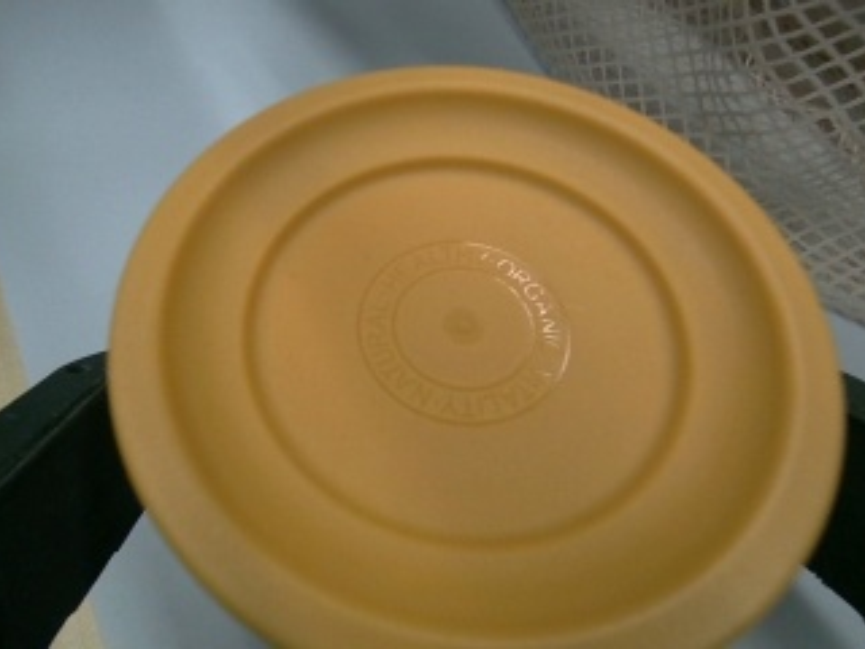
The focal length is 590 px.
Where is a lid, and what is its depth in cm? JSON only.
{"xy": [477, 379], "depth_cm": 6.7}
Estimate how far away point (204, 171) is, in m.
0.074
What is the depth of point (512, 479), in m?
0.061
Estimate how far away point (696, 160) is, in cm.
7.5
